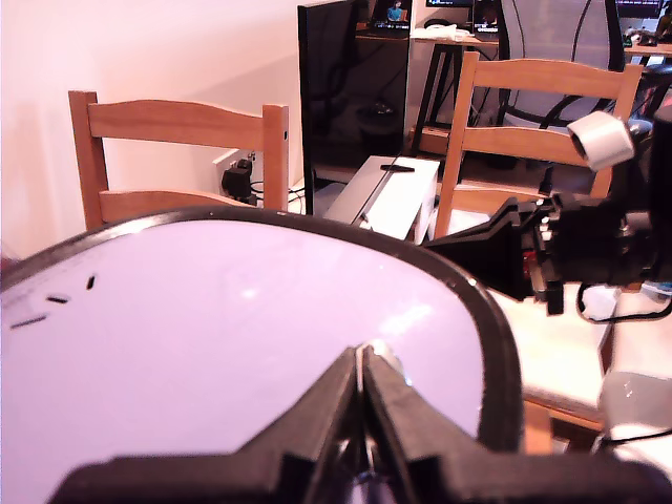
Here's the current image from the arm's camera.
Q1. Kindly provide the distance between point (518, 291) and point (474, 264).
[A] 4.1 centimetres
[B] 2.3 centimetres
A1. A

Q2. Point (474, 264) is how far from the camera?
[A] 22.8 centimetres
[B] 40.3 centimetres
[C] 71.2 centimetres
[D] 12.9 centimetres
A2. B

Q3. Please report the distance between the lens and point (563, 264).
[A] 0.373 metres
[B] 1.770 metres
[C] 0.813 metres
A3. A

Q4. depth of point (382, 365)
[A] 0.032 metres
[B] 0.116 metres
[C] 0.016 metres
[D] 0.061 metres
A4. B

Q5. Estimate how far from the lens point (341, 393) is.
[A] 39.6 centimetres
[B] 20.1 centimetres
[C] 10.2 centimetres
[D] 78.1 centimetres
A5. C

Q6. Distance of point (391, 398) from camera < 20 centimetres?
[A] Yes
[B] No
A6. A

